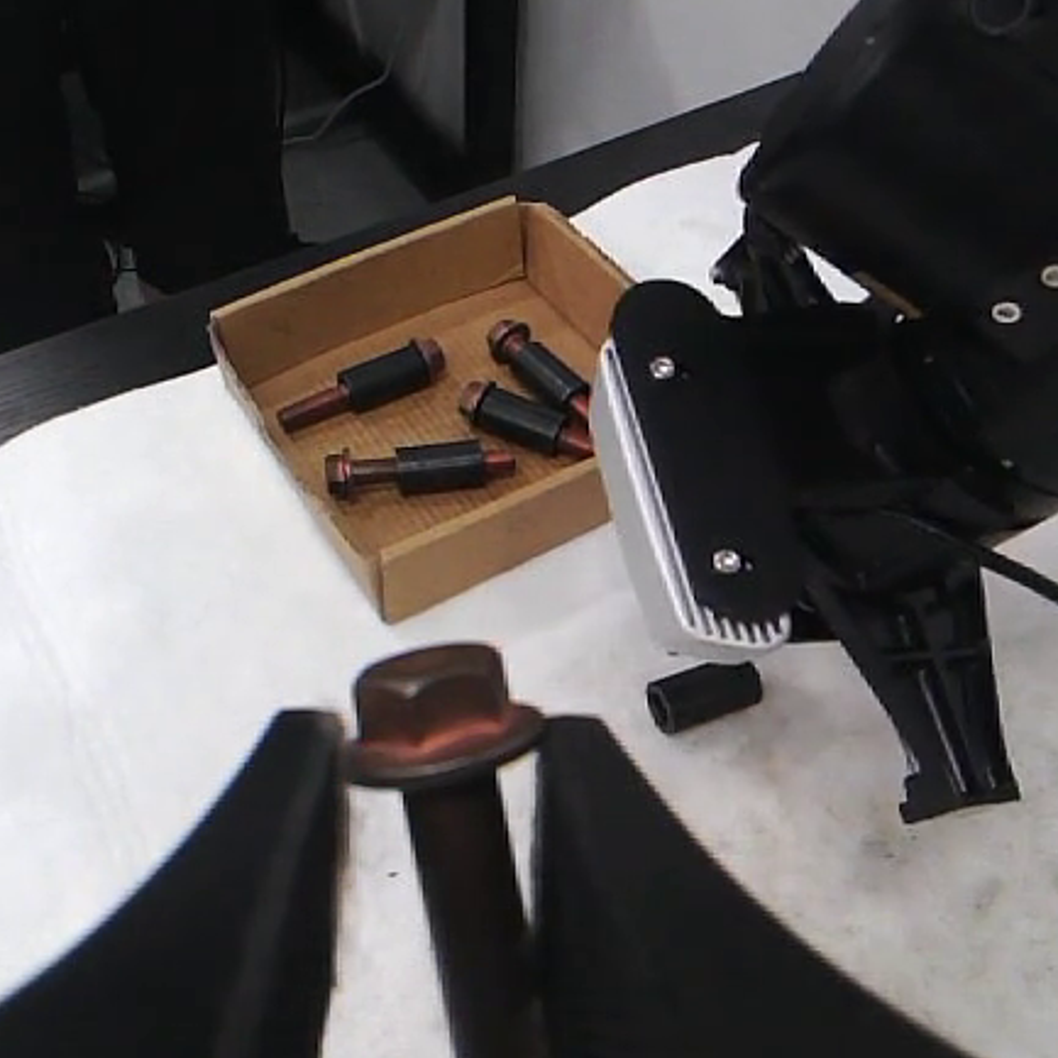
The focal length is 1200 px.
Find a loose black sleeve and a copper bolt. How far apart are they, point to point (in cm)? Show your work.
Loose black sleeve: at (704, 700), depth ≈ 38.8 cm
Copper bolt: at (441, 709), depth ≈ 11.4 cm
Gap across the image ≈ 10.5 cm
Depth gap = 38.8 - 11.4 = 27.4 cm
Total distance = √(gap across the image² + depth gap²) = √(10.5² + 27.4²) = 29.3 cm
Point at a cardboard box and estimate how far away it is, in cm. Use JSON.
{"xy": [416, 570], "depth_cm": 41.4}
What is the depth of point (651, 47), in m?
1.260
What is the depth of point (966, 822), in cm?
37.0
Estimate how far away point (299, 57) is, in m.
2.150
